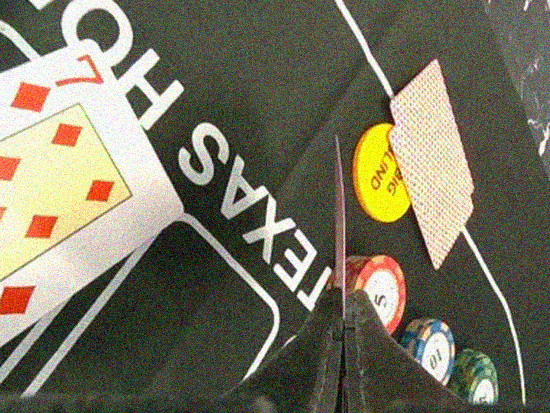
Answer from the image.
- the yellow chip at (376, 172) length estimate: 4.8 centimetres
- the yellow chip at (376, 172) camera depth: 27.7 centimetres
